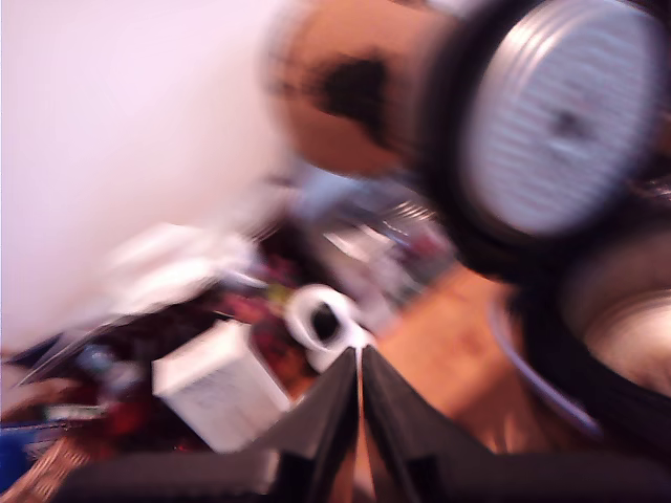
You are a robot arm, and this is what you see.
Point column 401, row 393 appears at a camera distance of 10 centimeters.
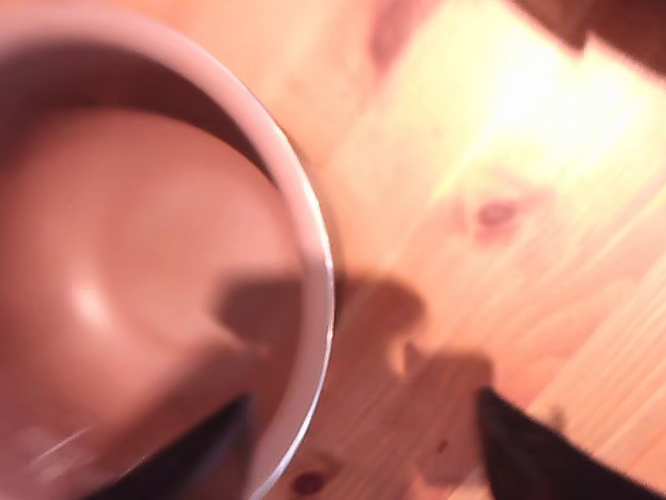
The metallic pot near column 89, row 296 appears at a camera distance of 27 centimeters.
